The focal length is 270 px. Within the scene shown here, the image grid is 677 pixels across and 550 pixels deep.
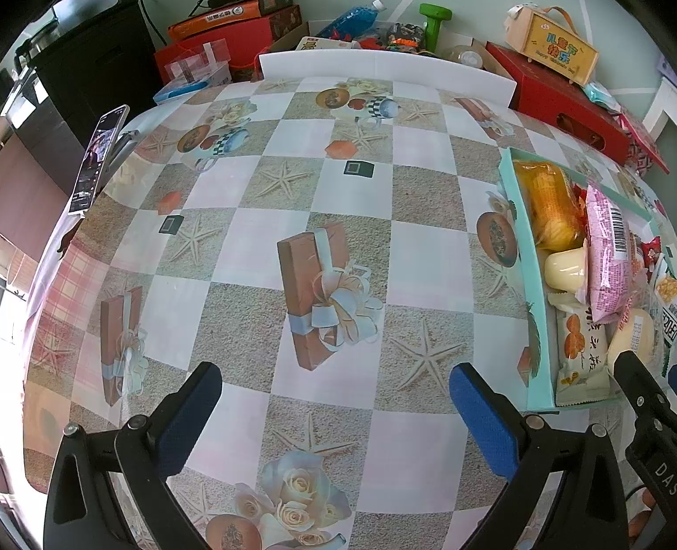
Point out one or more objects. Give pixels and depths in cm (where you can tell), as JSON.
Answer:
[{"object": "white board", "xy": [379, 66], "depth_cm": 31.4}, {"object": "pink packet", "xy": [608, 253]}, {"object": "phone", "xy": [97, 159]}, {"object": "tray", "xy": [522, 250], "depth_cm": 17.8}, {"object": "orange bag", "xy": [546, 205], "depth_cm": 16.5}, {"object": "checked cloth", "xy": [292, 205], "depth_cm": 20.9}]

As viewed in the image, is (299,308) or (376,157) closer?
(299,308)

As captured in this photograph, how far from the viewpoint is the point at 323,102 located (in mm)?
278

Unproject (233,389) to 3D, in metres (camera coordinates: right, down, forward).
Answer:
(-0.066, 0.071, 0.149)

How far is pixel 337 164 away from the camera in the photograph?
22.9 cm

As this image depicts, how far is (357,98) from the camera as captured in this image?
280 millimetres

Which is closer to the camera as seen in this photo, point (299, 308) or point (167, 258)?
point (299, 308)

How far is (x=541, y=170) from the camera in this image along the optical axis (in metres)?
0.175

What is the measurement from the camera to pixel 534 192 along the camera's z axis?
18.1 cm

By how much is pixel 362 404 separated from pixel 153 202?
265mm

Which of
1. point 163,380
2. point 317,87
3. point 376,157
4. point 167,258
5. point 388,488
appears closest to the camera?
point 388,488

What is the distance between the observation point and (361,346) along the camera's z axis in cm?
16.0

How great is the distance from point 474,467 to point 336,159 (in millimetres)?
266

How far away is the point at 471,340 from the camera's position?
0.518ft

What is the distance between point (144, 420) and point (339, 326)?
0.125 meters

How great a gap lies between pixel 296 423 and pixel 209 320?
3.57 inches

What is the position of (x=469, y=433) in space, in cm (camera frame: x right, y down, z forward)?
(8.2, 9.7, 13.1)

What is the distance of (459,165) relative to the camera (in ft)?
0.751
